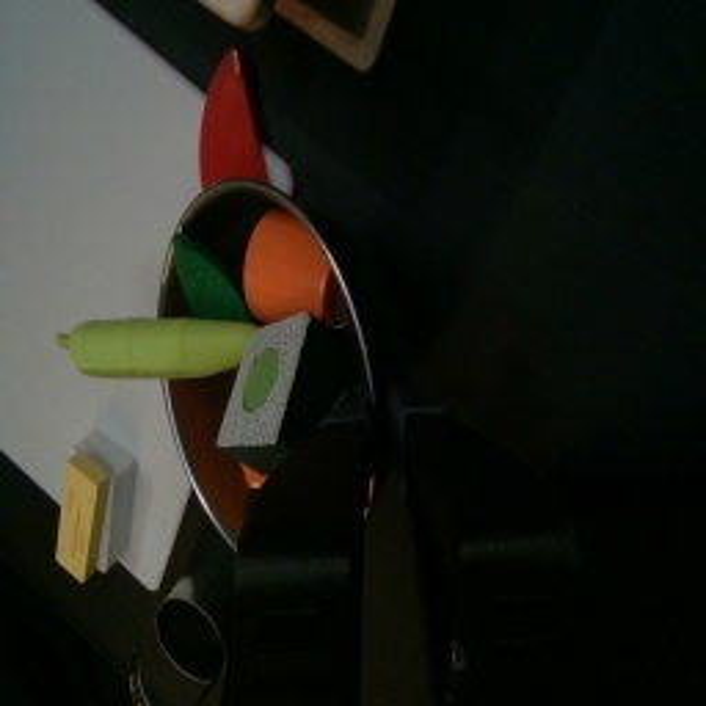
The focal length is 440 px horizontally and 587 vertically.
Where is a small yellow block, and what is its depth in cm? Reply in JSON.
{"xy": [86, 483], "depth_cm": 24.7}
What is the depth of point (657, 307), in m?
0.159
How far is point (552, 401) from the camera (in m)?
0.179
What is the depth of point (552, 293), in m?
0.170
